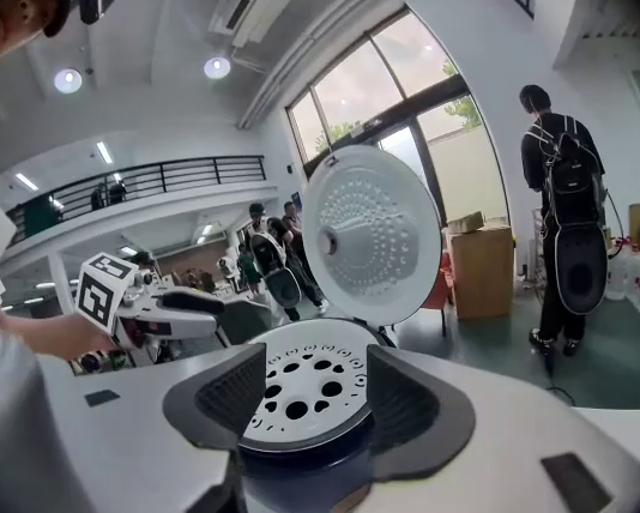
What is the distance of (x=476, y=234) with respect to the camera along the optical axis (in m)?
1.21

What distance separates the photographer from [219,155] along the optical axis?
3702 mm

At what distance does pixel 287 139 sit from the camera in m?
3.73

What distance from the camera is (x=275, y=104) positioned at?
3611 millimetres

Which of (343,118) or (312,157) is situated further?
(312,157)

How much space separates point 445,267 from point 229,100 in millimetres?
6081

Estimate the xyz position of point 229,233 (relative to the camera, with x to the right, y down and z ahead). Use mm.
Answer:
(-3522, -917, 6553)

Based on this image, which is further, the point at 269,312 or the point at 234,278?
the point at 234,278

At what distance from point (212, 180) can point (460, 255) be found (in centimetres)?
470.4

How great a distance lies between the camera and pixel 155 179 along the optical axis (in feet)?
9.16

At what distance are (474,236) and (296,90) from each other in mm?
4556

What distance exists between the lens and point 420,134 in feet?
7.34

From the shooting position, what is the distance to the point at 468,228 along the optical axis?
121.4cm

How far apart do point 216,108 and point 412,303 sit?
5.82m

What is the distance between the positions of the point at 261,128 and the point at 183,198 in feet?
9.26

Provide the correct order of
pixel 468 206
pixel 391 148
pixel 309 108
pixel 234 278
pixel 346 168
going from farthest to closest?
1. pixel 234 278
2. pixel 309 108
3. pixel 391 148
4. pixel 468 206
5. pixel 346 168

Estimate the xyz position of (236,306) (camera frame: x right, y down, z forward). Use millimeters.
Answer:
(-580, 349, 1167)

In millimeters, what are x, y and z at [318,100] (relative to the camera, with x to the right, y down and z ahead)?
(-10, -3376, 3187)

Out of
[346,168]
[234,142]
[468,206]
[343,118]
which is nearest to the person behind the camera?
[346,168]

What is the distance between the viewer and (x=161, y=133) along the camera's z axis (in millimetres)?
2761

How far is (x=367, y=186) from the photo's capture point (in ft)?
0.75

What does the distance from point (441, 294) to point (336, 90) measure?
3.99 m

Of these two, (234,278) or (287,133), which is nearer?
(287,133)
